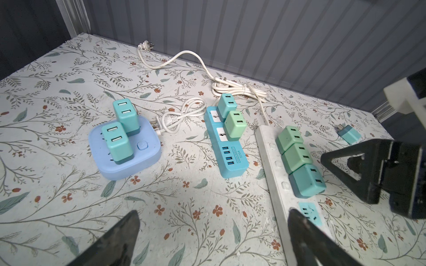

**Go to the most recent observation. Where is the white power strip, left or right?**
right

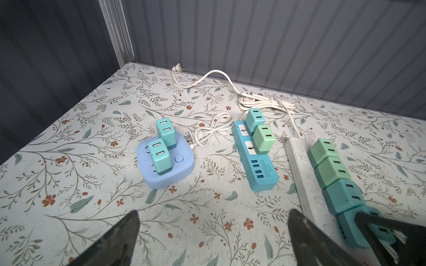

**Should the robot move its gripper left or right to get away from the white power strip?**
left

